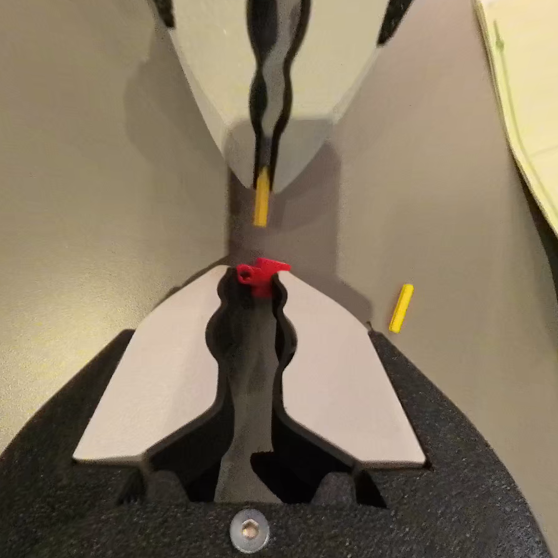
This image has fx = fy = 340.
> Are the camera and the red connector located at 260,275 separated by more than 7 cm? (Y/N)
Y
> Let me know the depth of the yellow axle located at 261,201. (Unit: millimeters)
The yellow axle located at 261,201 sits 133 mm from the camera.
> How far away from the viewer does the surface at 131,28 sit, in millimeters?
The camera sees the surface at 131,28 at a depth of 137 mm.
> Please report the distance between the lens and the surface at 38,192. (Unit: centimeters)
Relative to the camera, the surface at 38,192 sits at a depth of 12.6 cm.
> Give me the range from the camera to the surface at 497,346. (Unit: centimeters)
The surface at 497,346 lies at roughly 18.5 cm from the camera.
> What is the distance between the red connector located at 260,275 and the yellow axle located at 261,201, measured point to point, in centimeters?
Between the red connector located at 260,275 and the yellow axle located at 261,201, the distance is 3.0 cm.
